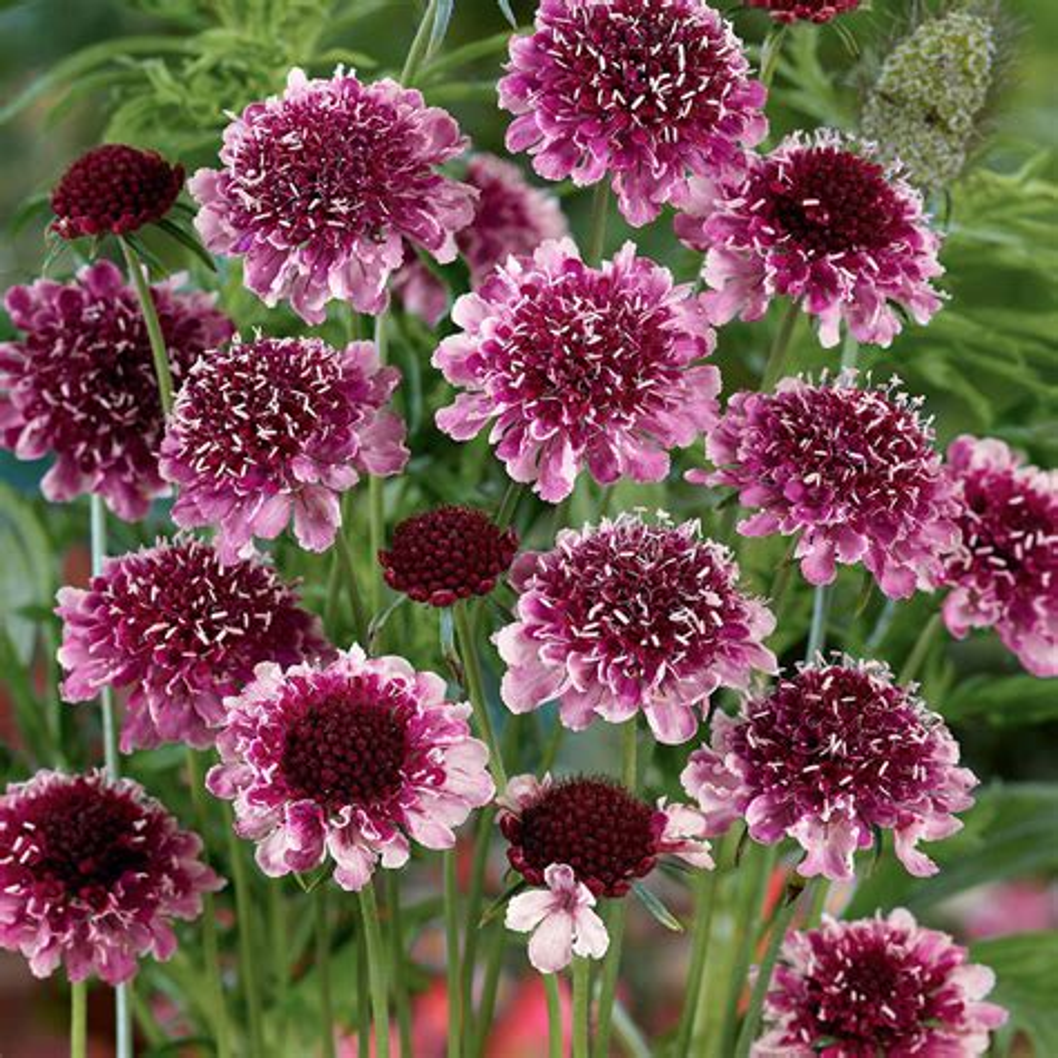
Measured from the camera, the flower center seen at (347,751) is 20 inches away.
The spot at pixel (143,693) has a depth from the camera of 22 inches.
The distance separating the clump of flowers seen at (833,768) and the dark red flower center seen at (585,835) is roughly 2 inches.
